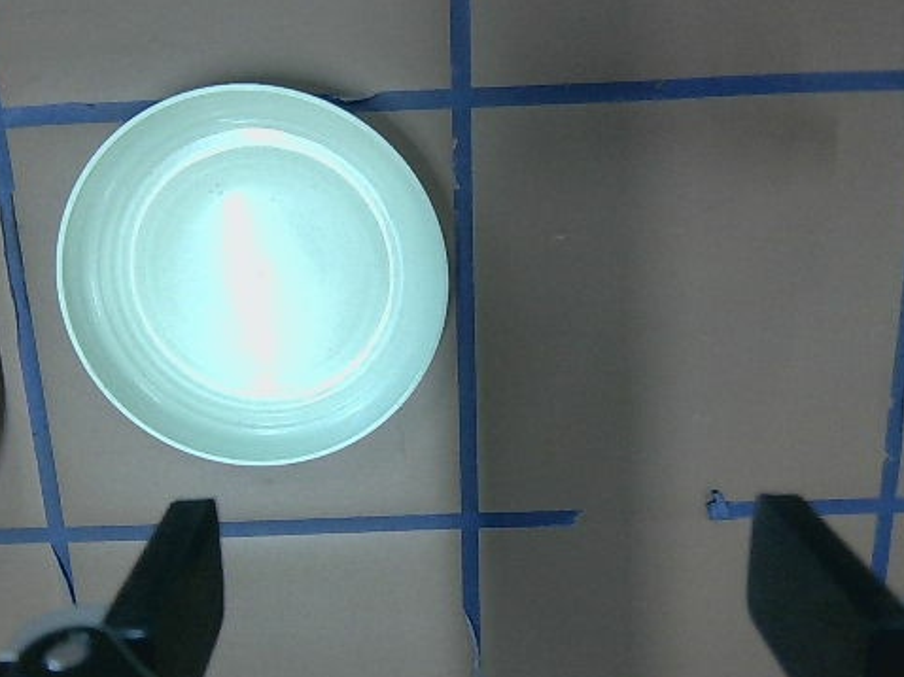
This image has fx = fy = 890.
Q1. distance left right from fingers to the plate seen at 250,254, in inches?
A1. Left: 4.2 in

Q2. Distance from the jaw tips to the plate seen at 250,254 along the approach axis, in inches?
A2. 12.1 in

